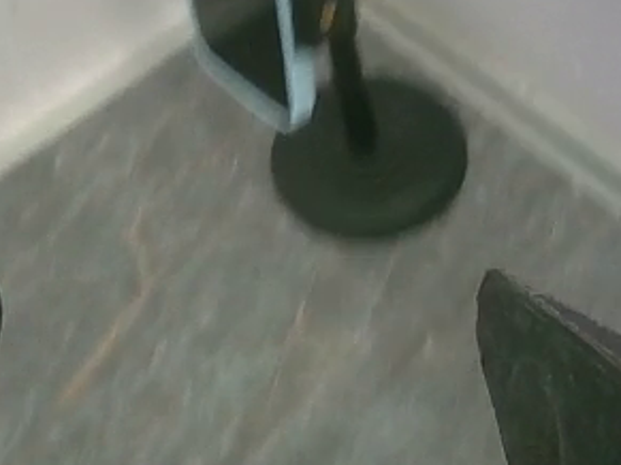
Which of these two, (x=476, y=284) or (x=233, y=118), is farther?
(x=233, y=118)

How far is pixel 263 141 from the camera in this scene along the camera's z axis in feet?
1.68

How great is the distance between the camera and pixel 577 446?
11.0 centimetres

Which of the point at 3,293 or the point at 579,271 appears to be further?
the point at 3,293

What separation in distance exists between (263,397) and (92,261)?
0.14 metres

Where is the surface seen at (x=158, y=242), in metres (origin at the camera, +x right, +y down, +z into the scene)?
(-0.089, 0.005, 0.488)

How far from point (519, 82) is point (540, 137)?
1.61 inches

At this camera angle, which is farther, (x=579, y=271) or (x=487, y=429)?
(x=579, y=271)

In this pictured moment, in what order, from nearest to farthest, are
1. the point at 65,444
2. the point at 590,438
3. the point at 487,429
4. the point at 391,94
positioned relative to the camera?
the point at 590,438
the point at 487,429
the point at 65,444
the point at 391,94

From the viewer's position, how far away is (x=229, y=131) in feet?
1.71

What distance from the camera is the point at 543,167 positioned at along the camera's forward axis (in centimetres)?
47.0

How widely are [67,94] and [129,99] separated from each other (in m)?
0.05

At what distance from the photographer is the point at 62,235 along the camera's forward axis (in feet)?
1.65

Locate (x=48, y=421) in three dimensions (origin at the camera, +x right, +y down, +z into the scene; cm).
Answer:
(-14.0, 10.1, 44.3)

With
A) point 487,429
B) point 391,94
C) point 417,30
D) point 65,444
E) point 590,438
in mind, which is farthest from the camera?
point 417,30

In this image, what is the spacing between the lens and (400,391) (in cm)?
42.1

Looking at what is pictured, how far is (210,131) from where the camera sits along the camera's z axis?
20.63 inches

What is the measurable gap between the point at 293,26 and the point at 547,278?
0.653ft

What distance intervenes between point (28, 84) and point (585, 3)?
0.35 meters

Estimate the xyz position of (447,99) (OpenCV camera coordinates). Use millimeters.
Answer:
(81, -81, 504)

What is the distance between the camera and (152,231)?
493 millimetres

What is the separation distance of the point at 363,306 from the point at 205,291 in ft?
0.29

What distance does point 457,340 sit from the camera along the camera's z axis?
430 millimetres
